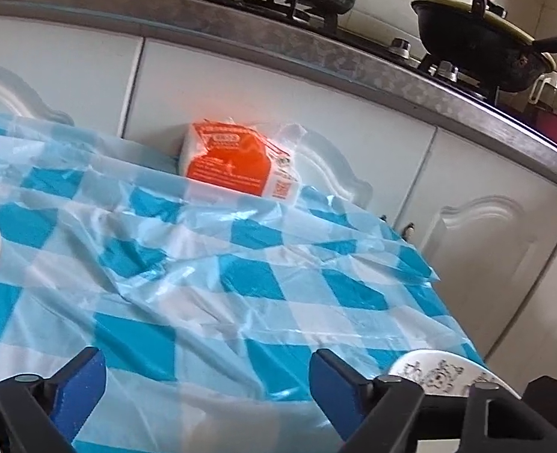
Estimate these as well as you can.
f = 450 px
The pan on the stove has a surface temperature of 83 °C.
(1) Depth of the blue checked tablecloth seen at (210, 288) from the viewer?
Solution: 338 mm.
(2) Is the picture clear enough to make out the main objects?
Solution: Yes, the main objects are easy to make out.
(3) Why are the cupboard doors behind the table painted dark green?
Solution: They aren't green; they're white.
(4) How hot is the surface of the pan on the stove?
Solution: 83 °C
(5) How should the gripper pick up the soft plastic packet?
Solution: Gently, without squeezing hard enough to tear it.
